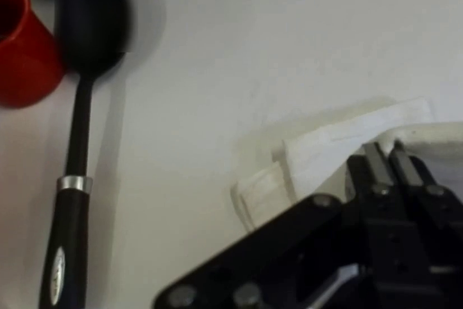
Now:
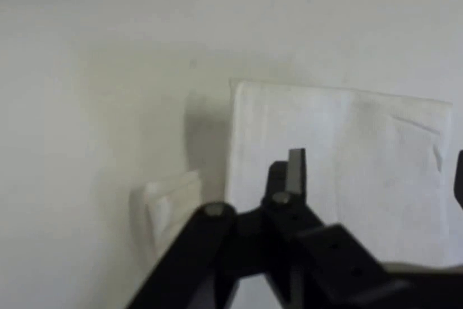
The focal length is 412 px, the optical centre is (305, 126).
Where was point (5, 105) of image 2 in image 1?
[146, 151]
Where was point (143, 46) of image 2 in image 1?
[217, 91]
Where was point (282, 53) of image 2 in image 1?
[314, 67]
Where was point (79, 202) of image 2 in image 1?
[201, 200]
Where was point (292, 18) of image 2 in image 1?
[317, 38]
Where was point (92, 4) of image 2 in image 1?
[180, 72]
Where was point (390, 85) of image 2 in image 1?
[406, 67]
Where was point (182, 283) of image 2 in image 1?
on the gripper
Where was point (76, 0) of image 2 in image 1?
[170, 73]
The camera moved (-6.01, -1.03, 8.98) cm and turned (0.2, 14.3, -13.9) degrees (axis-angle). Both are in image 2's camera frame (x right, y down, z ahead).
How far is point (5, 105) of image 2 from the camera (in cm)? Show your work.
Match in image 1: (146, 151)
Lens distortion: small
Corrected for the turn = (146, 151) rotated by (-0.2, -14.3, 13.9) degrees = (11, 98)
Disparity in y = 98 − 105 = -7 px, too small to triangulate
Depth by eye ≈ 22.4 cm
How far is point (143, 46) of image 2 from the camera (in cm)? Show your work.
Match in image 1: (217, 91)
Lens distortion: small
Corrected for the turn = (217, 91) rotated by (-0.2, -14.3, 13.9) degrees = (114, 54)
Disparity in x = 114 − 143 = -29 px
Pixels from centre = 114 − 305 = -191 px
Depth = (focal length × move right − pixels from centre × move ahead) / disparity = (412 × (-6.01) − (-191) × 8.98) / (-29) = (-2476.12 − (-1715.18)) / (-29) = -760.94 / (-29) = 26.2 cm
